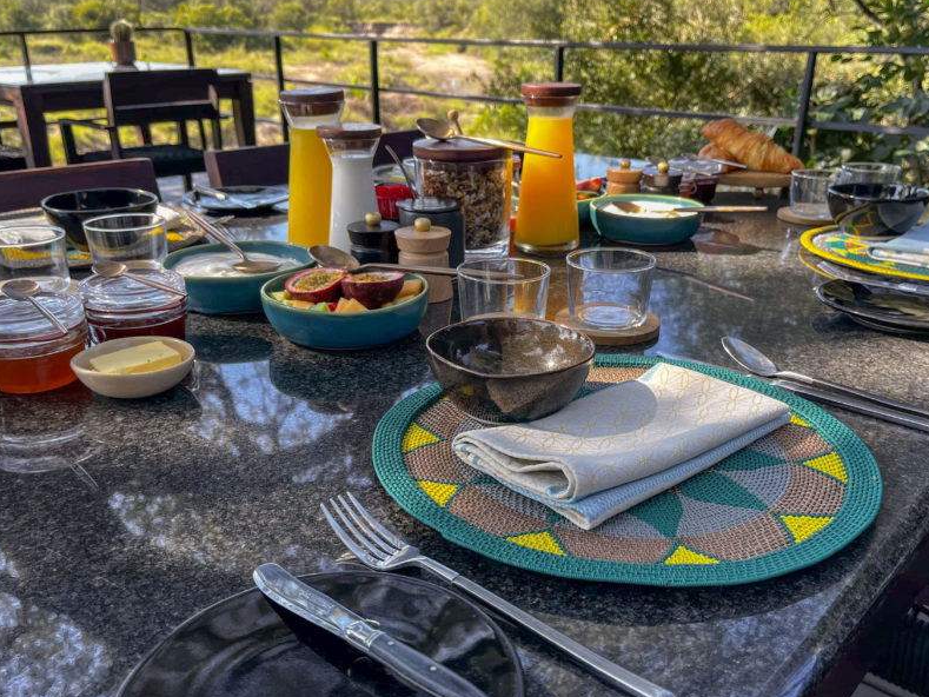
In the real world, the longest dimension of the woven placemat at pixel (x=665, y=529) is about 314 mm.
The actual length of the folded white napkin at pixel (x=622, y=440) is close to 217 mm.
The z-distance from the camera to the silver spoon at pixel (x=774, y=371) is 969 mm.
